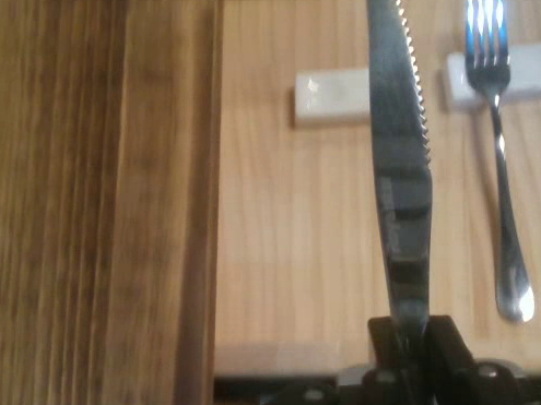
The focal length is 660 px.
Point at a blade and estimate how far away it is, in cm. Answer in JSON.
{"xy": [400, 150], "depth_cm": 16.2}
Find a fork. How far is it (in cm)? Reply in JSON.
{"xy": [487, 71], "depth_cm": 42.1}
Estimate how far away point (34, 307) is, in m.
0.32
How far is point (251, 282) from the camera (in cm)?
43.0
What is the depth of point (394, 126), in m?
0.16
